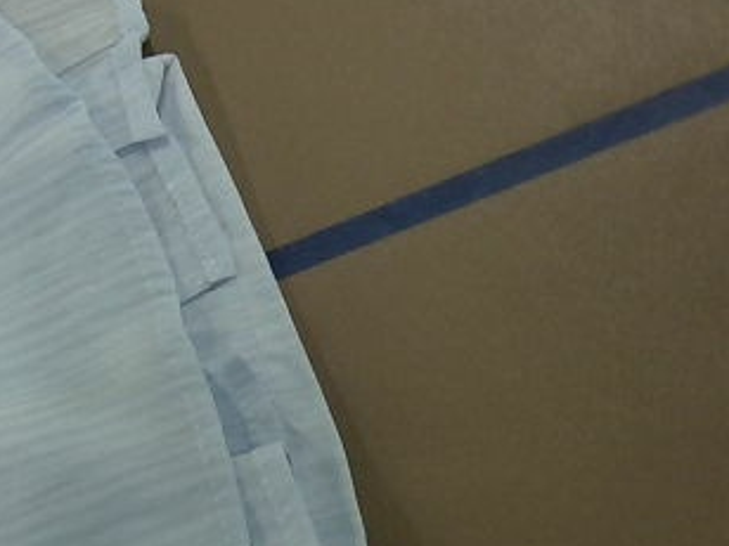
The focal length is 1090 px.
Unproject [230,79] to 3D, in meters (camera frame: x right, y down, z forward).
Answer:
(-0.042, -0.061, 0.342)

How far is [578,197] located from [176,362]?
118 mm

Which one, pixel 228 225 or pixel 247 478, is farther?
pixel 228 225

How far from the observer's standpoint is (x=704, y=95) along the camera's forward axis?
297 millimetres

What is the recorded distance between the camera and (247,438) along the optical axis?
0.937ft

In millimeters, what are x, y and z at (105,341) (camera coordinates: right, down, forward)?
(-75, 20, 311)

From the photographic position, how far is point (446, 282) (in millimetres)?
295

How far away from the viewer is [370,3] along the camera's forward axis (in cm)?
33.9

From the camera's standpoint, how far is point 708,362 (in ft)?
0.882

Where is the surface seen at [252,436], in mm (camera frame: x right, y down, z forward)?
(-30, 43, 285)

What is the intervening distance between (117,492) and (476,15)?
171 millimetres

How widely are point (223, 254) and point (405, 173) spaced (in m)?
0.057

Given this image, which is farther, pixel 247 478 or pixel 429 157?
pixel 429 157

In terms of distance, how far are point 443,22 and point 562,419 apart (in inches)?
4.97

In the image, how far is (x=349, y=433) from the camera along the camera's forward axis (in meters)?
0.285

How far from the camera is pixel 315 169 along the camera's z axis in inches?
12.60

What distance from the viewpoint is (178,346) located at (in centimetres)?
30.4

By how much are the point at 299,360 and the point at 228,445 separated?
0.097 ft

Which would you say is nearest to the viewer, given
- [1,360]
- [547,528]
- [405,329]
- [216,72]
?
[547,528]

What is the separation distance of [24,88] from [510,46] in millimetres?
159

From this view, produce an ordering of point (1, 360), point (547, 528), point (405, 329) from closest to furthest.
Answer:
1. point (547, 528)
2. point (405, 329)
3. point (1, 360)

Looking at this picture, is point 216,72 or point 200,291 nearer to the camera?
point 200,291

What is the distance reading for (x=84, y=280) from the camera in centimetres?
32.2
